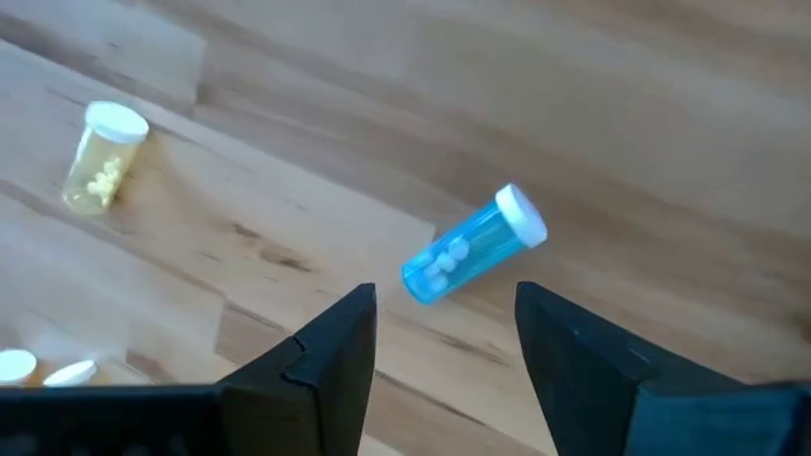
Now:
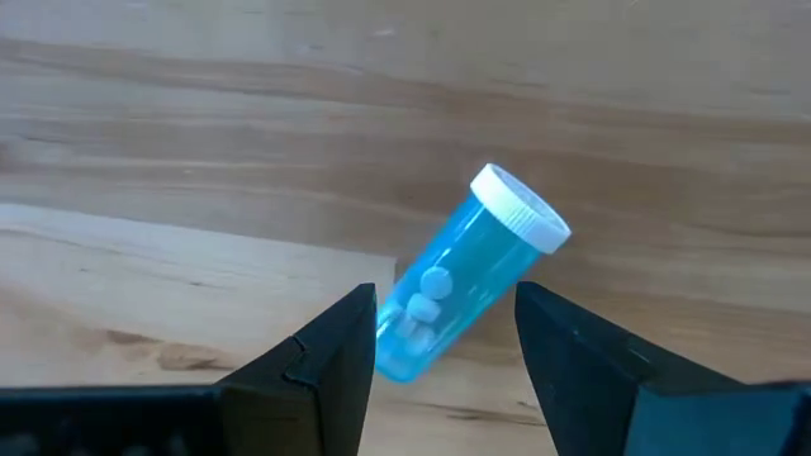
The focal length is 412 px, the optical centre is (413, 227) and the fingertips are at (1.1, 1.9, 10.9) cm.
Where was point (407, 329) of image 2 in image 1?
[432, 272]
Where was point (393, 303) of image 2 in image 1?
[428, 254]
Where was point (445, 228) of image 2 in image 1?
[471, 216]
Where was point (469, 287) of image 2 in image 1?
[476, 254]
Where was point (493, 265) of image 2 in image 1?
[496, 247]
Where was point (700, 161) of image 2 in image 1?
[642, 218]
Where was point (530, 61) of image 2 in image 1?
[548, 126]
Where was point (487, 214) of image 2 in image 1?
[500, 215]
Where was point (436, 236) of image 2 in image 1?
[464, 220]
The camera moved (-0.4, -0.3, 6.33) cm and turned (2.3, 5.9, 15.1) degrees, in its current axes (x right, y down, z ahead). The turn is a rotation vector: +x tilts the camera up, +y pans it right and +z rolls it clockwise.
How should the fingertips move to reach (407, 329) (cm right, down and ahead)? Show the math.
Same point in image 1: (432, 272)
Lens distortion: small
With the camera's turn undone = (432, 272) rotated by (-2.3, -5.9, -15.1) degrees = (403, 288)
Disparity in y = 288 - 329 = -41 px
Pixels from centre = 288 - 227 = 61 px
Depth = (focal length * move down - pixels from centre * move ahead) / disparity = (412 * (-0.3) - 61 * 6.33) / (-41) = (-123.6 - 386.13) / (-41) = -509.73 / (-41) = 12.4 cm
Right of the camera = (x - centre x) * depth / focal length = (407 - 413) * 12.4 / 412 = -0.2 cm
Down from the camera = (y - centre y) * depth / focal length = (329 - 227) * 12.4 / 412 = 3.1 cm
Offset = (right, down, depth) - fingertips = (-0.2, 3.1, 12.4) - (1.1, 1.9, 10.9) = (-1.3, 1.2, 1.5) cm
Would the fingertips close on that exact spot? maybe
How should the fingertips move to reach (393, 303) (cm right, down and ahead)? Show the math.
Same point in image 1: (428, 254)
Lens distortion: small
With the camera's turn undone = (428, 254) rotated by (-2.3, -5.9, -15.1) degrees = (395, 271)
Disparity in y = 271 - 303 = -32 px
Pixels from centre = 271 - 227 = 44 px
Depth = (focal length * move down - pixels from centre * move ahead) / disparity = (412 * (-0.3) - 44 * 6.33) / (-32) = (-123.6 - 278.52) / (-32) = -402.12 / (-32) = 12.6 cm
Right of the camera = (x - centre x) * depth / focal length = (393 - 413) * 12.6 / 412 = -0.6 cm
Down from the camera = (y - centre y) * depth / focal length = (303 - 227) * 12.6 / 412 = 2.3 cm
Offset = (right, down, depth) - fingertips = (-0.6, 2.3, 12.6) - (1.1, 1.9, 10.9) = (-1.7, 0.4, 1.7) cm
Would the fingertips close on that exact spot? maybe
